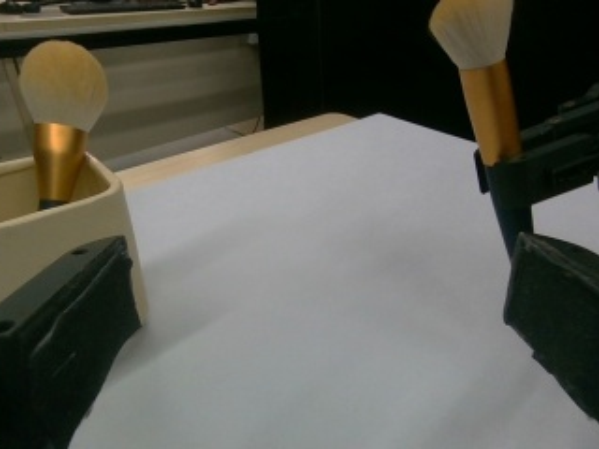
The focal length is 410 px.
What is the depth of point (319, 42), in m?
1.466
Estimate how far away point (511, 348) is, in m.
0.269
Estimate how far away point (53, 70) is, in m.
0.231
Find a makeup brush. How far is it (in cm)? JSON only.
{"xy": [62, 75], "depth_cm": 23.2}
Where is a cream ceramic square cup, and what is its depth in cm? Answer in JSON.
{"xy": [10, 238], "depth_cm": 19.1}
